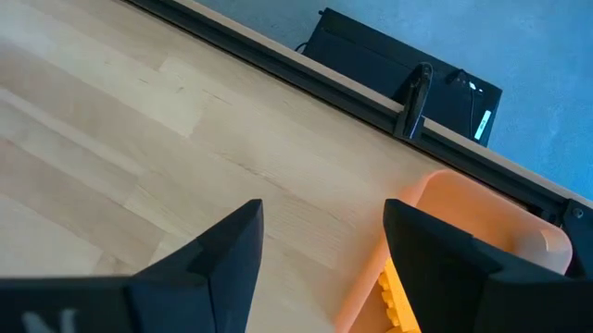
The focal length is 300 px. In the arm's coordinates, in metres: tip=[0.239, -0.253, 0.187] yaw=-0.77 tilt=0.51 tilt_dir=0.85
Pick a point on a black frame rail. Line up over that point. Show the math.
Black frame rail: pixel (557, 208)
Going straight down, the gripper lands at: (310, 213)
Error right in the picture ≈ 0.243 m
Error up in the picture ≈ 0.003 m
Picture right, in the arm's axes = (cos(yaw), sin(yaw)) = (cos(-0.77), sin(-0.77)) = (0.718, -0.696)
Picture up, in the arm's axes = (-sin(yaw), cos(yaw)) = (0.696, 0.718)
Move = error right · picture right + error up · picture up = 0.243 · (0.718, -0.696) + 0.003 · (0.696, 0.718) = (0.177, -0.167) m
Target = tip + move = (0.239, -0.253) + (0.177, -0.167) = (0.416, -0.420) m
Distance to move = √(0.177² + (-0.167)²) = 0.243 m
Already lined up (within 0.02 m)? 0.243 ≥ 0.02, so no
